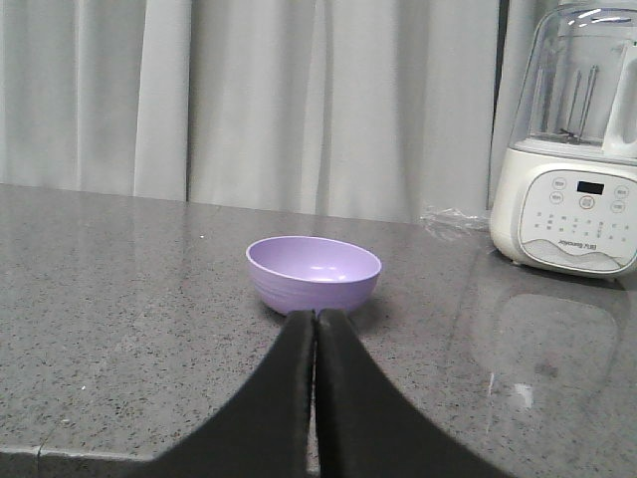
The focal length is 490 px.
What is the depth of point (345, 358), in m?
0.092
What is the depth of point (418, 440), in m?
0.067
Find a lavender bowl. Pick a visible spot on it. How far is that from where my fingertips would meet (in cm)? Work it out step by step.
Where the fingertips would meet: pixel (318, 346), depth ≈ 12.0 cm
Lavender bowl: pixel (321, 286), depth ≈ 42.2 cm
Forward = object depth - fingertip depth = 42.2 - 12.0 = 30.2 cm
Right of the fingertips ≈ 0.4 cm
Down from the fingertips ≈ 2.4 cm
Distance = sqrt(forward^2 + right^2 + down^2) = sqrt(30.2^2 + 0.4^2 + 2.4^2) = 30.3 cm
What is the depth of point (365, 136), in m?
0.897
